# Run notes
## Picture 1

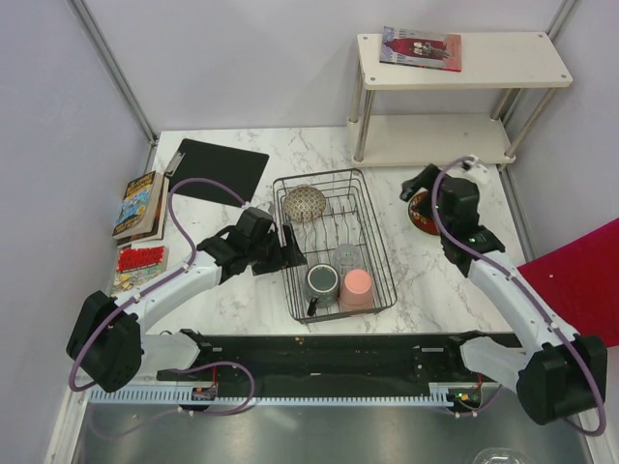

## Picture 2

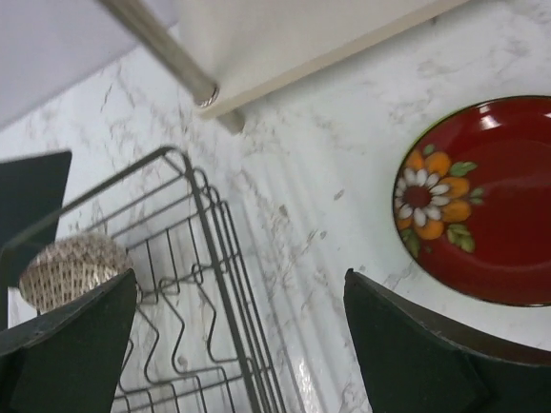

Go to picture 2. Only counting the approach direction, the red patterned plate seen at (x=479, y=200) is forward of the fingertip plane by 11.9 centimeters.
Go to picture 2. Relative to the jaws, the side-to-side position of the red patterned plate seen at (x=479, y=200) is 18.4 centimeters right.
